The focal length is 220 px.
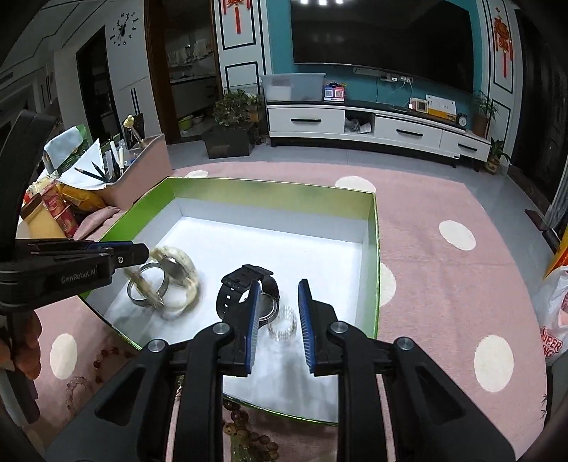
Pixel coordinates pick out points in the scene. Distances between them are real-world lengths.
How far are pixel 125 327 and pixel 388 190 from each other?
44.2 cm

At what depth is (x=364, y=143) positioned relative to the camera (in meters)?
1.586

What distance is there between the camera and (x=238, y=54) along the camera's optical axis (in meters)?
1.479

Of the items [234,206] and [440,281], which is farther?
[234,206]

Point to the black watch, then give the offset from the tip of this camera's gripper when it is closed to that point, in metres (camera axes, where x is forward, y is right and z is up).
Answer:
(245, 277), offset (0.031, -0.028, 0.002)

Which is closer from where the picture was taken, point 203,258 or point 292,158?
point 203,258

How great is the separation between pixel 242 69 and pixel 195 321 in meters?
2.107

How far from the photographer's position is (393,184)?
36.3cm

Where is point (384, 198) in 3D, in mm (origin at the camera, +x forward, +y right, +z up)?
(331, 172, 53)

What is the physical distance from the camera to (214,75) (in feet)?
9.947

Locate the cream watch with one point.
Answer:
(177, 270)

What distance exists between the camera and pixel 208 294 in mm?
216

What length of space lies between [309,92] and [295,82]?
0.450 feet

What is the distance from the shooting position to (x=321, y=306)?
93 mm

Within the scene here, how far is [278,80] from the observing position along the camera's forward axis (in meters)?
1.393

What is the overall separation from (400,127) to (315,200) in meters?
1.646

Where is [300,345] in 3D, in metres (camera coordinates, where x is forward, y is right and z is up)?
(0.170, 0.017, -0.099)

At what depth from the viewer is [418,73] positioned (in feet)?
3.986

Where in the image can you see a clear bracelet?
(284, 325)

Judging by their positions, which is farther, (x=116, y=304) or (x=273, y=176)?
(x=273, y=176)
